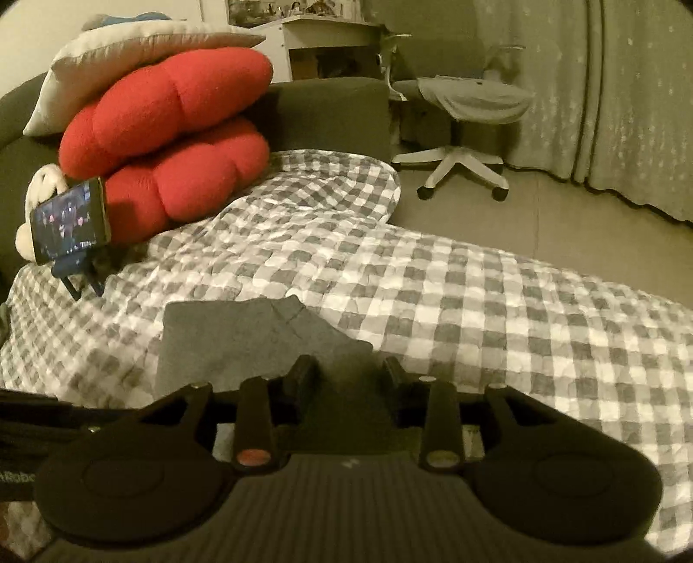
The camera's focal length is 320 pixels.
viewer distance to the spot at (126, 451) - 5.0 cm
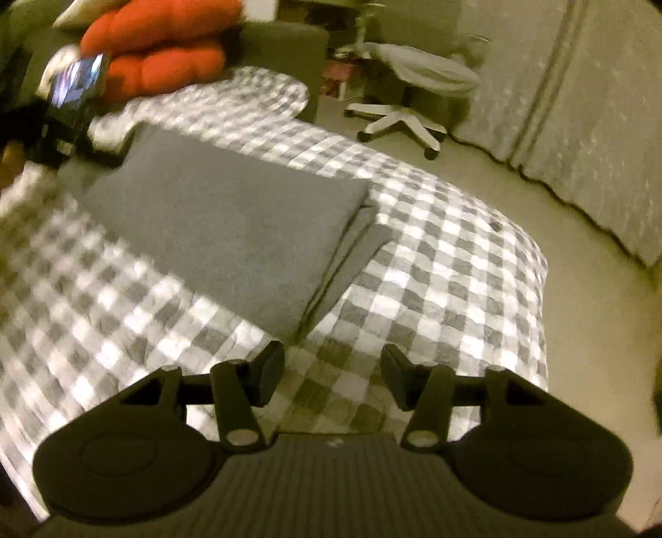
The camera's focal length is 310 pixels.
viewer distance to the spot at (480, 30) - 110.0 cm
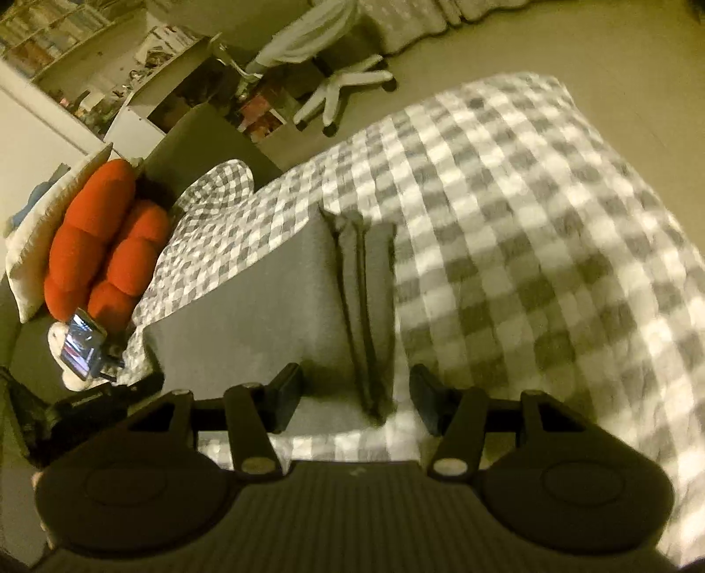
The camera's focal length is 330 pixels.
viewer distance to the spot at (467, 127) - 22.7 cm
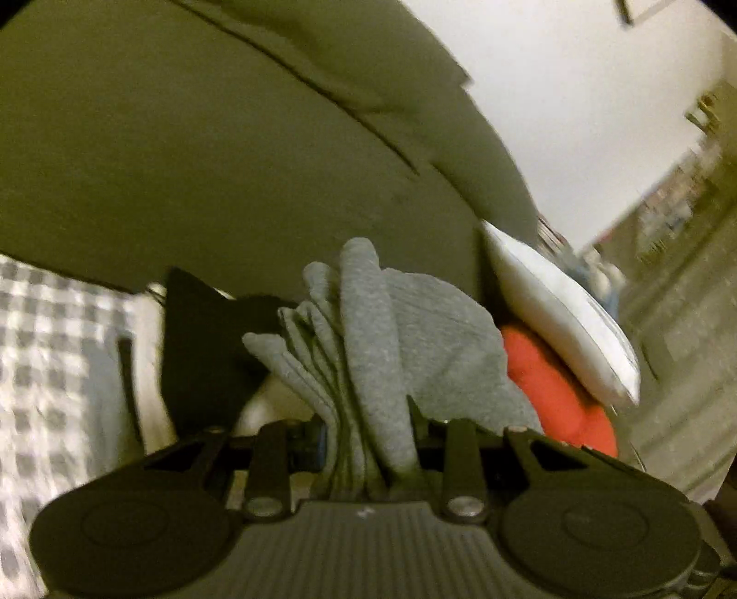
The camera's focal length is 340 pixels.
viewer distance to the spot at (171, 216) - 28.7 cm
